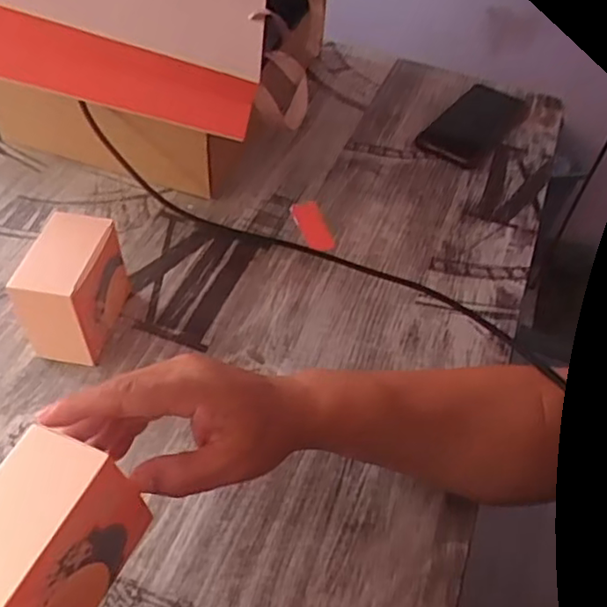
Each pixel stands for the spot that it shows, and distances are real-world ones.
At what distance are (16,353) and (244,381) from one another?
25.2 centimetres

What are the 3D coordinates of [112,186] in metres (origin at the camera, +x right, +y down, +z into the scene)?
(-0.201, -0.123, 0.683)

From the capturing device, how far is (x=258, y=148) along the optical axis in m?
0.694

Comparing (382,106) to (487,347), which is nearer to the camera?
(487,347)

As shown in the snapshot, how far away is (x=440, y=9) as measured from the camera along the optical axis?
1138 mm

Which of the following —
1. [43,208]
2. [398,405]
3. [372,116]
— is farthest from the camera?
[372,116]

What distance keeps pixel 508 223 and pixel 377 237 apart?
5.68 inches

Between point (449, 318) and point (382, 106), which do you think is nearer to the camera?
point (449, 318)

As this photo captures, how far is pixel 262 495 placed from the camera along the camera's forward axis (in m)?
0.468

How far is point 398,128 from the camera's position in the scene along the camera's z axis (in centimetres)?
77.7

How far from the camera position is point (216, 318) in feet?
1.889

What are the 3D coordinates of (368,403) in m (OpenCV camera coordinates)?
(0.042, 0.065, 0.424)

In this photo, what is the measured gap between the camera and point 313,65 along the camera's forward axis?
0.821 metres

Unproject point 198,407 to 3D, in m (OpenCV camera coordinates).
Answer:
(-0.060, 0.059, 0.369)

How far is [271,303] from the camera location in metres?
0.589

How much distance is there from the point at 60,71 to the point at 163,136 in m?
0.104

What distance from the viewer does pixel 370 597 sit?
0.427 meters

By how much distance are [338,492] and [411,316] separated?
0.185 m

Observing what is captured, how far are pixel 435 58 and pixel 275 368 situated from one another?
3.183 feet

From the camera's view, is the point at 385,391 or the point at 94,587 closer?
the point at 94,587

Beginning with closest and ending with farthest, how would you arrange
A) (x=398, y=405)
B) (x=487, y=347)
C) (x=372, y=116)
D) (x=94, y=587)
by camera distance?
1. (x=94, y=587)
2. (x=398, y=405)
3. (x=487, y=347)
4. (x=372, y=116)

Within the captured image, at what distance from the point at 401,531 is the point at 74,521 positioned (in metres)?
0.233

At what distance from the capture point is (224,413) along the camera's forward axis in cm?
37.3
